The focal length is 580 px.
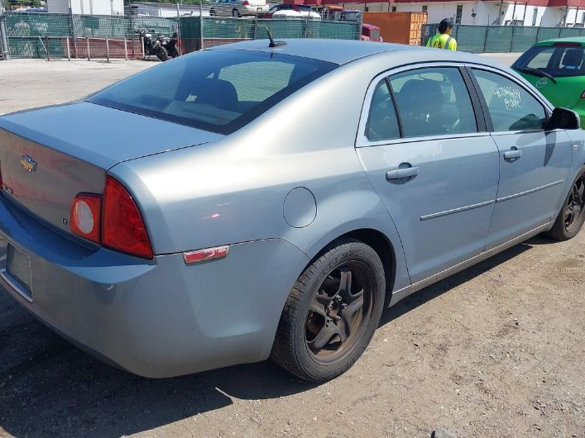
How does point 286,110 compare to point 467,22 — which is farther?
point 467,22

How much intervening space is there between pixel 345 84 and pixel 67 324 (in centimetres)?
172

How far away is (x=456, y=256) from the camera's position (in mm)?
3619

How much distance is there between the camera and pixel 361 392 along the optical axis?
9.70ft

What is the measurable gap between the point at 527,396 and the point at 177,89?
97.4 inches

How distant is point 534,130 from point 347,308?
7.08ft

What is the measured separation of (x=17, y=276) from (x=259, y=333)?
1.15 m

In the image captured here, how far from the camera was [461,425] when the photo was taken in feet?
8.99

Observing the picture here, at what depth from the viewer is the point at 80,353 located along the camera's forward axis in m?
3.16

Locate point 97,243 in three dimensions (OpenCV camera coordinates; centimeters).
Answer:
(-78, 10, 232)

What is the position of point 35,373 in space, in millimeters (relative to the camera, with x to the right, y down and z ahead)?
(-1312, 787, 2958)

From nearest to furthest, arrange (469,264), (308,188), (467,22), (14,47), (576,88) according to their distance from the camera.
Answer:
(308,188) → (469,264) → (576,88) → (14,47) → (467,22)

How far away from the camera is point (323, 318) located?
2.92m

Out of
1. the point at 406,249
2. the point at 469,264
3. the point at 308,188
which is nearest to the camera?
the point at 308,188

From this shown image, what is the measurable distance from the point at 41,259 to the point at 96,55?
24207 mm

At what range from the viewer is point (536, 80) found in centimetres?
777

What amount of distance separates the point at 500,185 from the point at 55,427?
2.92m

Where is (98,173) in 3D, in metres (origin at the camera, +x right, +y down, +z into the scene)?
(-0.76, -0.18, 2.26)

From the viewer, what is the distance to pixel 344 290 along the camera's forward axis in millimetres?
2965

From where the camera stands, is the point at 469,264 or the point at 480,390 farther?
the point at 469,264

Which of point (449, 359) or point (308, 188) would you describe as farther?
point (449, 359)

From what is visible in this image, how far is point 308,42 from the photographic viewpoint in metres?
3.58

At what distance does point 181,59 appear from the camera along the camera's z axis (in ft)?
12.0
